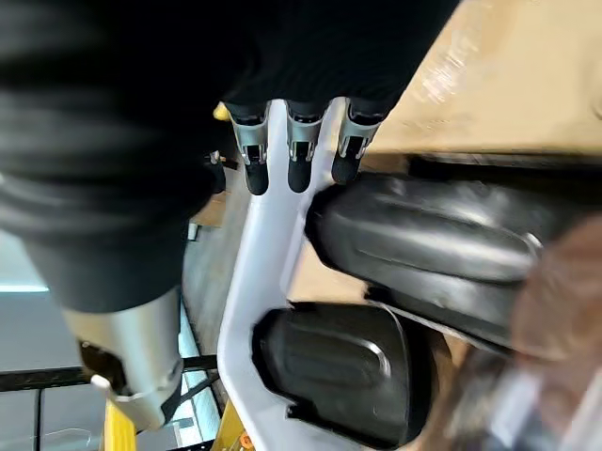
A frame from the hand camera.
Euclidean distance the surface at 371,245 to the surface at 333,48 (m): 0.282
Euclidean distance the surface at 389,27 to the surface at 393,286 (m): 0.280
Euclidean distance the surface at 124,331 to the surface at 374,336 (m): 0.310
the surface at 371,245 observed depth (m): 0.330
